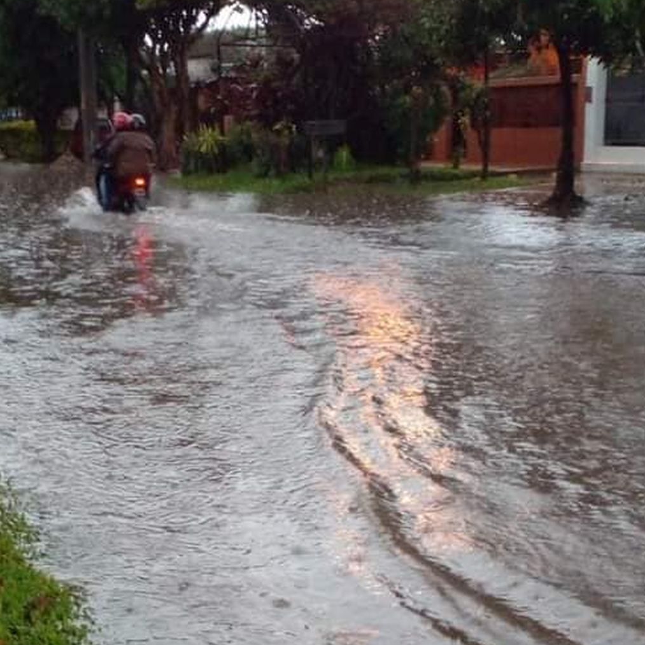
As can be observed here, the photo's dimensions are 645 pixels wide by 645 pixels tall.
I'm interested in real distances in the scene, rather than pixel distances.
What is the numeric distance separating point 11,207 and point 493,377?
1659cm

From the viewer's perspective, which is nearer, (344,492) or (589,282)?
(344,492)

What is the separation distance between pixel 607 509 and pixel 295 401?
104 inches

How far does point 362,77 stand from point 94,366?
19.0 metres

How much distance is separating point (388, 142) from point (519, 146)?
25.1 feet

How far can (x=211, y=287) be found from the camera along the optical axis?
12.6 metres

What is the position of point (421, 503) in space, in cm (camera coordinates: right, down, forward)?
(48, 88, 591)

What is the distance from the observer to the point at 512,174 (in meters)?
29.3

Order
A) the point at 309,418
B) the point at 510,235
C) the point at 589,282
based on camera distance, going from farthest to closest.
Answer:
the point at 510,235, the point at 589,282, the point at 309,418

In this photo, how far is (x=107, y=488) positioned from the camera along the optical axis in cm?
611

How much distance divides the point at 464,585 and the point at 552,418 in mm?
2636

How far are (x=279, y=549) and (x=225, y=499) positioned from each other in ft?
2.43

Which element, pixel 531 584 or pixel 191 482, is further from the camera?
pixel 191 482

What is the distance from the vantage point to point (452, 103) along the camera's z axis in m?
26.8

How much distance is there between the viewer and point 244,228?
18224 millimetres

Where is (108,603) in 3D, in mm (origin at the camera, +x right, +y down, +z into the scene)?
(-834, 1098, 4682)

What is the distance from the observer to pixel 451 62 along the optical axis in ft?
72.9

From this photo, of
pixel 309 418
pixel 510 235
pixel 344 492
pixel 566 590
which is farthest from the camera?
pixel 510 235

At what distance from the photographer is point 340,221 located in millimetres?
18708

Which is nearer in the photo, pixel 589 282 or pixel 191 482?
pixel 191 482

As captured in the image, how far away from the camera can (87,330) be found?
10.4 meters

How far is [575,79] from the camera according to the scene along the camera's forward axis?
32803mm

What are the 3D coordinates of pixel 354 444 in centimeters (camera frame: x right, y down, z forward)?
(18, 70, 690)
